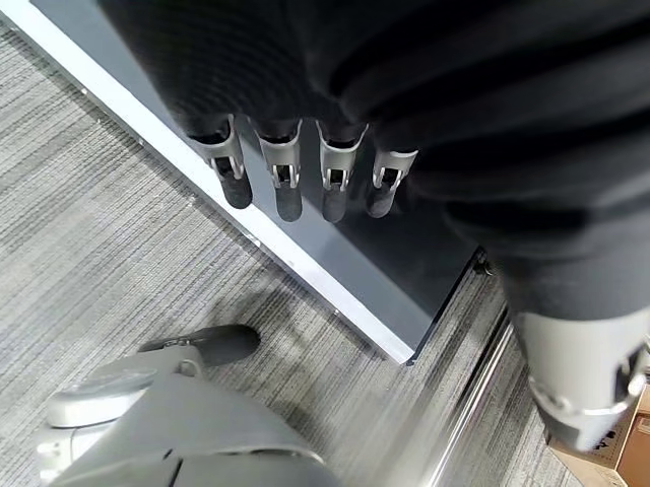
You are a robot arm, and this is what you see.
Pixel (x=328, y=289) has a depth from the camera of 18 inches.
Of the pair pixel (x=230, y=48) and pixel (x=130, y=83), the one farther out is pixel (x=130, y=83).
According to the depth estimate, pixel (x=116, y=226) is 19 inches from the camera.
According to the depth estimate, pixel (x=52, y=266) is 18 inches from the camera.
